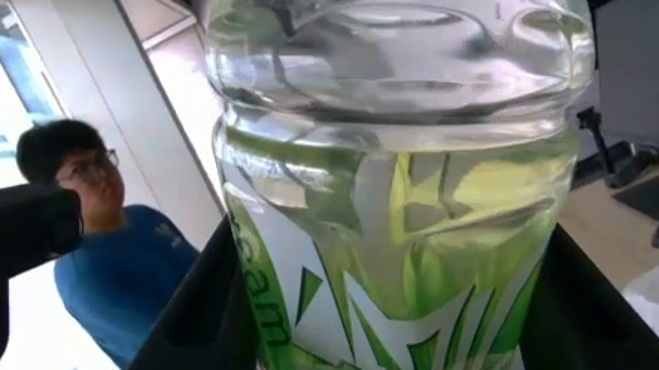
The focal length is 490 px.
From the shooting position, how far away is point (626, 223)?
87.5 cm

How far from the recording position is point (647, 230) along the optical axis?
80.2cm

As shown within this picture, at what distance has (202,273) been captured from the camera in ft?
0.313

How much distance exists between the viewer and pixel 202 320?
0.088 metres
